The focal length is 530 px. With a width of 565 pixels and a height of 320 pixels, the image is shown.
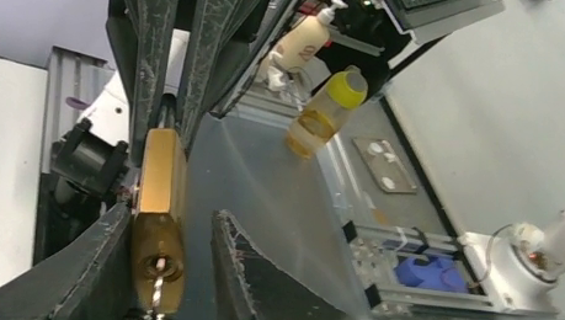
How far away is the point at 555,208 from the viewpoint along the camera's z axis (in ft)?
7.459

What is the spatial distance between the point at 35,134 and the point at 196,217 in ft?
0.845

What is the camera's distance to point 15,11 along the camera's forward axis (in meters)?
0.759

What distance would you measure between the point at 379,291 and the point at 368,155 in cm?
189.2

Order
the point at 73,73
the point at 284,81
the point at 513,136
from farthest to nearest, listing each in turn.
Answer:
the point at 513,136
the point at 284,81
the point at 73,73

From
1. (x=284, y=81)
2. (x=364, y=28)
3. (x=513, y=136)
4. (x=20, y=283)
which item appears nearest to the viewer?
(x=20, y=283)

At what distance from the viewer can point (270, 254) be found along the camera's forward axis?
0.808m

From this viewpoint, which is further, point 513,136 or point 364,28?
point 513,136

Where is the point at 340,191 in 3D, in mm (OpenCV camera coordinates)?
(99, 56, 990)

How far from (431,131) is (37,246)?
2.490m

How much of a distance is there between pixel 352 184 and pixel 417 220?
5.323 ft

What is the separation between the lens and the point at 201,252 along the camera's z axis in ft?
2.401

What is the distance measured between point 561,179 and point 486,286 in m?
1.481

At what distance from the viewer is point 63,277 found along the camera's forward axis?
0.287 feet

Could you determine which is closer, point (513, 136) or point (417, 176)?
point (513, 136)

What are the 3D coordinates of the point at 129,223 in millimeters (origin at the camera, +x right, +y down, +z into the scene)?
(-37, 15, 126)

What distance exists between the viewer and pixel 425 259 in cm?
98.9

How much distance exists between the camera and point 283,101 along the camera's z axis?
1118 mm

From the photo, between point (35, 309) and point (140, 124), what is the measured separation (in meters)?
0.087

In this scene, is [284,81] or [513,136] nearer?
[284,81]

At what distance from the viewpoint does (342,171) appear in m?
1.039

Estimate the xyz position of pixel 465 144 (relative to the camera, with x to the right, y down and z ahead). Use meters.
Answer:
(0.838, -0.073, 2.660)

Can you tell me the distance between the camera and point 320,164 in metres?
1.029
